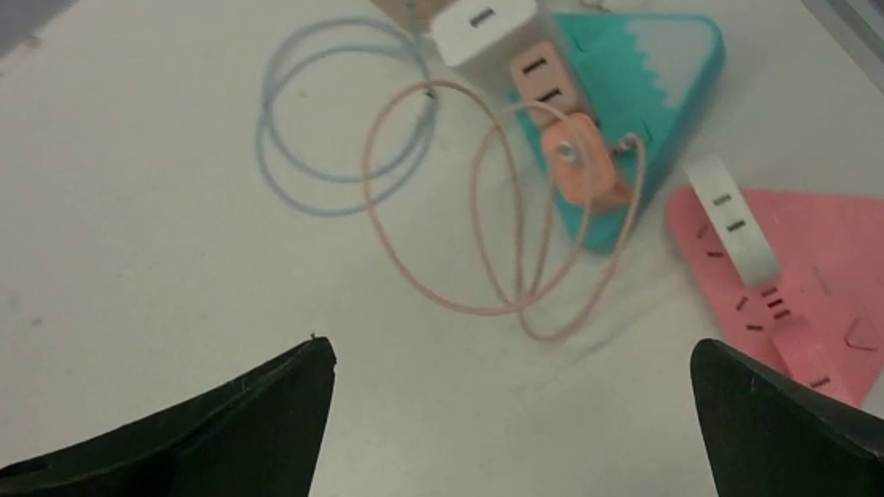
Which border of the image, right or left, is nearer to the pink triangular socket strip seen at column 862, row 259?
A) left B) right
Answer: B
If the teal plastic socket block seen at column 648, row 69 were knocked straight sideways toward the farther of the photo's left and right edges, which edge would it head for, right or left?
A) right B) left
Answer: B
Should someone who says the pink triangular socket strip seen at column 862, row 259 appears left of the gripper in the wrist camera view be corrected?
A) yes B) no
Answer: A
